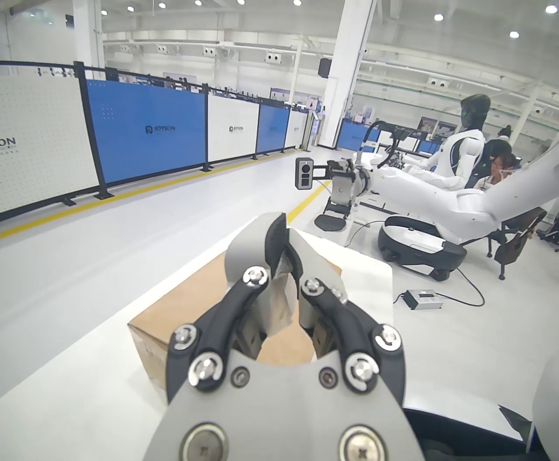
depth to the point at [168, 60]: 537 centimeters.
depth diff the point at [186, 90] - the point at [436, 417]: 175 centimeters.
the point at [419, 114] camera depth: 562 centimeters.
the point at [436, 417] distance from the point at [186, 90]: 330 centimeters.
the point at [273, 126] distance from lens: 433 centimeters.
